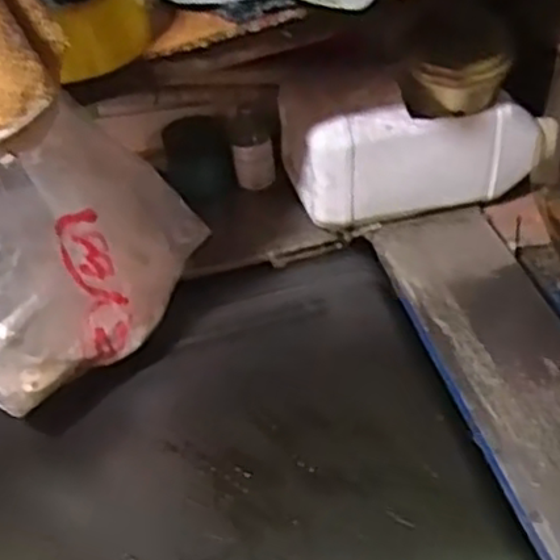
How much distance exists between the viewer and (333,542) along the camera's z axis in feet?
2.124

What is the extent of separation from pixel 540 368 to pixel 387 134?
292 millimetres

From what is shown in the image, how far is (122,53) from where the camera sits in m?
0.736

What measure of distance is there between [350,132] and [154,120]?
0.291 metres

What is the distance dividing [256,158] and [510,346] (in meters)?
0.400

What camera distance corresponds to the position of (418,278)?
88.6cm

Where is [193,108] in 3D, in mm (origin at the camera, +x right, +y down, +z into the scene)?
(-102, -200, 1042)

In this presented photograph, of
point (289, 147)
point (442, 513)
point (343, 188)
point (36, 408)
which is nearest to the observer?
point (442, 513)

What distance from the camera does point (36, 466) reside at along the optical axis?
79.4 cm

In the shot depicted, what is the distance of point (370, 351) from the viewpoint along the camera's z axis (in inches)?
32.40

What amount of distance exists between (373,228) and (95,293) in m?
0.332

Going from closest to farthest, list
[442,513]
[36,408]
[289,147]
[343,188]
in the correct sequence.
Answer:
[442,513] < [36,408] < [343,188] < [289,147]

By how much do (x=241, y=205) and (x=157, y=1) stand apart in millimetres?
310

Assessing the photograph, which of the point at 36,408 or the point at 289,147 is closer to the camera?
the point at 36,408

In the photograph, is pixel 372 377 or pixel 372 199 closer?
pixel 372 377

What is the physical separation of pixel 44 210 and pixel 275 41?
0.812 ft

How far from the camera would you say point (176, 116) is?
106.7 cm

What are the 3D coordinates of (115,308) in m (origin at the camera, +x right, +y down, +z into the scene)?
(-0.157, 0.030, 0.794)

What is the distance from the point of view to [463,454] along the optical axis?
69.7cm

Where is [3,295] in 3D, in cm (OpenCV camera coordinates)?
(-23.7, 1.6, 72.0)

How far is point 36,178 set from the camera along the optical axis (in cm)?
71.1

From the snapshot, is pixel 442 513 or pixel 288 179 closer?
pixel 442 513

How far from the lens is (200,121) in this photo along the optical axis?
3.424ft
